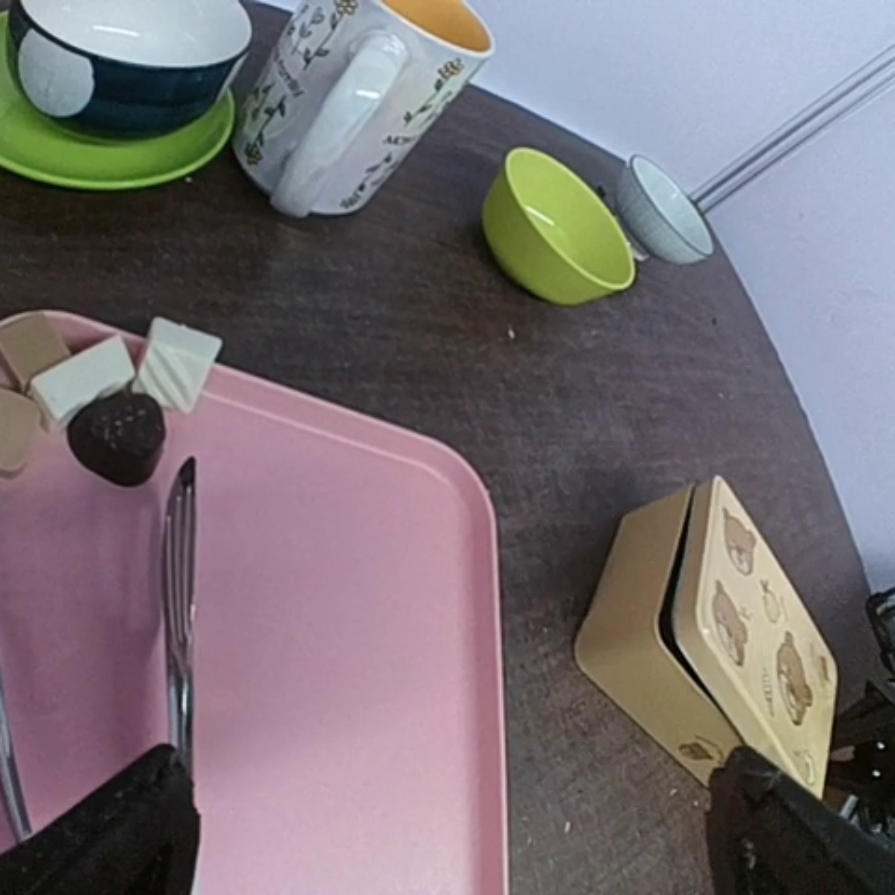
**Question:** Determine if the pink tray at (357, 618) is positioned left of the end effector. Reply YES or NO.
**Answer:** YES.

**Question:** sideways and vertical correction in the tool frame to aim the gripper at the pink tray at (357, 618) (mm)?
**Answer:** 36 left, 59 down

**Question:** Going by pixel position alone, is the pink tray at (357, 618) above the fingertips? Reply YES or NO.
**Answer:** YES.

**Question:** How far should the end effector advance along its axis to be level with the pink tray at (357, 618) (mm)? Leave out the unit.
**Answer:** 121

